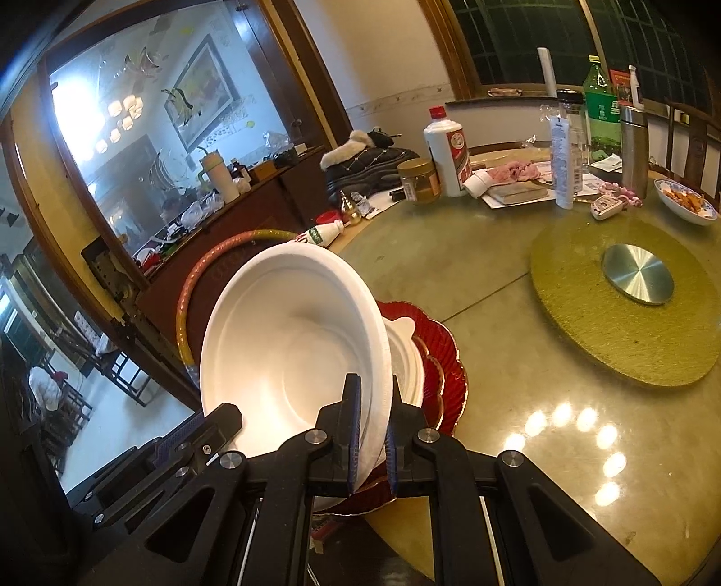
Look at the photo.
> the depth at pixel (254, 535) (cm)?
The depth is 4.1 centimetres.
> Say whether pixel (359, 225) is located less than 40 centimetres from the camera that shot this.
no
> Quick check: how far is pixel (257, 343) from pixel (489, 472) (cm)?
approx 15.0 centimetres
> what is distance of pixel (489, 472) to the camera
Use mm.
66 millimetres or so.
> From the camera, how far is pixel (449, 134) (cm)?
It's roughly 41.4 centimetres from the lens.
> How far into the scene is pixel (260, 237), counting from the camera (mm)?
1139 millimetres from the camera.
